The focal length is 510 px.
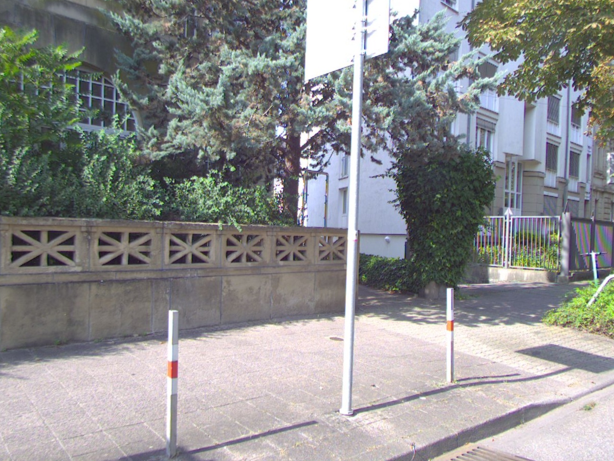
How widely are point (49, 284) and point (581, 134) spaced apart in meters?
36.0

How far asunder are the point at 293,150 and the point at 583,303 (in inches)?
218

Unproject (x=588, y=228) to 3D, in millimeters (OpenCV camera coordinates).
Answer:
(9511, -40, 17803)

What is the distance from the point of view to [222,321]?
23.0ft

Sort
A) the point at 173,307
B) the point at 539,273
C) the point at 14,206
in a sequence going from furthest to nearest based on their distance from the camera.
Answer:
the point at 539,273 > the point at 173,307 > the point at 14,206

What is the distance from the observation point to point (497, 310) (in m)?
9.73

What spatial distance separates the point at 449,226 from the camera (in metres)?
10.5

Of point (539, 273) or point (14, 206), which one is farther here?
point (539, 273)

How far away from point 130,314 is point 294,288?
108 inches

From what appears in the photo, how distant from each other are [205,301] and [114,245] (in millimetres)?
1459

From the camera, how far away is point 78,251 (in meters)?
5.66

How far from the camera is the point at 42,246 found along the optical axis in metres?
5.39

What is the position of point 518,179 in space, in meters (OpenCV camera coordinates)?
(11.57, -2.67, 28.77)

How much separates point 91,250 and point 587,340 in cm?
699

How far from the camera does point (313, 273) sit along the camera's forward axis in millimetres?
8289

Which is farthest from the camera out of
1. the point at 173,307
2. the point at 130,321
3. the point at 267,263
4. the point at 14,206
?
the point at 267,263

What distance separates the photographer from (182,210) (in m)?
6.98

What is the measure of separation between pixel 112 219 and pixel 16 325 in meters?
1.51

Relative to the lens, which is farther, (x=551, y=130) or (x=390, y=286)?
(x=551, y=130)

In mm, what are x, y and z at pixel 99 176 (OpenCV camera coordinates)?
(-2687, -670, 6432)

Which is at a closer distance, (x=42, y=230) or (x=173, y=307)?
(x=42, y=230)

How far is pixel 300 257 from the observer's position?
321 inches

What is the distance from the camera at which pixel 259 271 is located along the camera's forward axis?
7.48 meters
